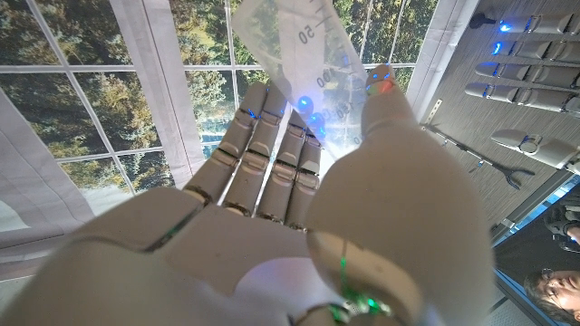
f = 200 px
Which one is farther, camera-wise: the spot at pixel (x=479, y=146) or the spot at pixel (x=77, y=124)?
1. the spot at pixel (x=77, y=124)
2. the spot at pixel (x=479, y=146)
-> 2.
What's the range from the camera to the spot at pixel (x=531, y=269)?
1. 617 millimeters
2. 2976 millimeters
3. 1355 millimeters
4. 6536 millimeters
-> 3.
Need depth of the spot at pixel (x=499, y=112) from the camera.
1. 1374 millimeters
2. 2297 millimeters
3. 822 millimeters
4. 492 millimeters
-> 1.
